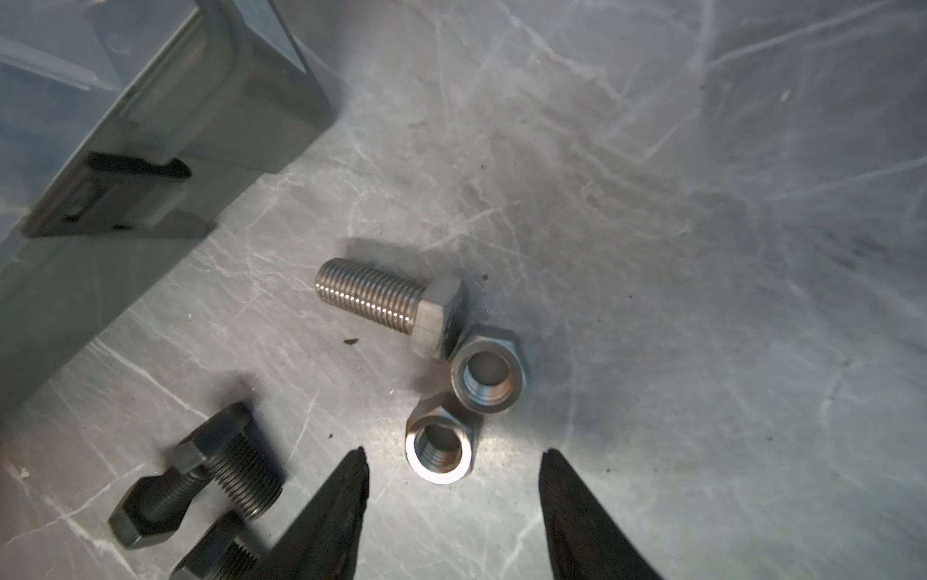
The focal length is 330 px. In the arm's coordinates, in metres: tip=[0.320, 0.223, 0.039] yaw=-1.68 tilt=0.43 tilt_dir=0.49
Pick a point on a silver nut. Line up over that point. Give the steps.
Silver nut: pixel (487, 391)
Going straight down, the gripper lands at: (459, 439)
Error right in the picture ~ 0.009 m
Error up in the picture ~ 0.014 m
Picture right, in the arm's axes = (cos(yaw), sin(yaw)) = (cos(-1.68), sin(-1.68)) = (-0.109, -0.994)
Picture up, in the arm's axes = (-sin(yaw), cos(yaw)) = (0.994, -0.109)
Move = error right * picture right + error up * picture up = 0.009 * (-0.109, -0.994) + 0.014 * (0.994, -0.109) = (0.013, -0.010) m
Goal = tip + move = (0.320, 0.223) + (0.013, -0.010) = (0.333, 0.213) m
Distance to move = sqrt(0.013**2 + (-0.010)**2) = 0.016 m
Lined up already (within 0.02 m)? 0.016 < 0.02, so yes
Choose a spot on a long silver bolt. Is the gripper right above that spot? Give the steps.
Long silver bolt: pixel (423, 311)
Going straight down, the gripper lands at: (459, 439)
Error right in the picture ~ -0.008 m
Error up in the picture ~ 0.042 m
Picture right, in the arm's axes = (cos(yaw), sin(yaw)) = (cos(-1.68), sin(-1.68)) = (-0.109, -0.994)
Picture up, in the arm's axes = (-sin(yaw), cos(yaw)) = (0.994, -0.109)
Move = error right * picture right + error up * picture up = -0.008 * (-0.109, -0.994) + 0.042 * (0.994, -0.109) = (0.043, 0.003) m
Goal = tip + move = (0.320, 0.223) + (0.043, 0.003) = (0.363, 0.226) m
Distance to move = sqrt(0.043**2 + 0.003**2) = 0.043 m
Lined up (within 0.02 m)? 0.043 >= 0.02, so no
